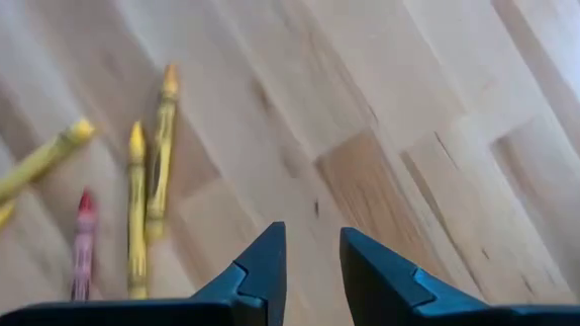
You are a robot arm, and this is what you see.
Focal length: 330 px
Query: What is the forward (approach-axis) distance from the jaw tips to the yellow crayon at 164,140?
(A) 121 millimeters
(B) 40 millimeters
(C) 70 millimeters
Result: C
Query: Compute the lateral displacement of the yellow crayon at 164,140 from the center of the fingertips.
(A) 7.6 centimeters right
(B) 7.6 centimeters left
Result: B
